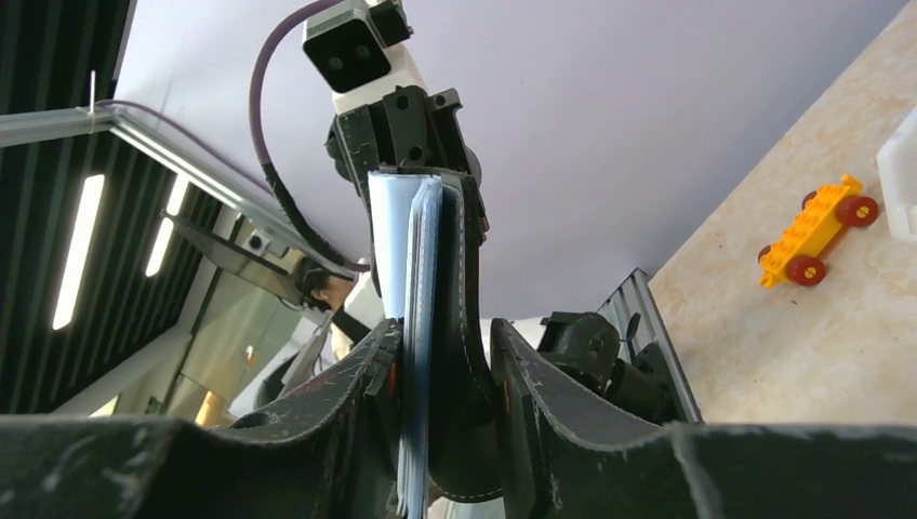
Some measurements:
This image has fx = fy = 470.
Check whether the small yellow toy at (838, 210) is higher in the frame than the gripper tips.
yes
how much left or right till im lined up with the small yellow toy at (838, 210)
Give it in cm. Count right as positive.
34
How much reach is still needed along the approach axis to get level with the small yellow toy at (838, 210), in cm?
22
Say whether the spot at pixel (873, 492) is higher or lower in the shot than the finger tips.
lower
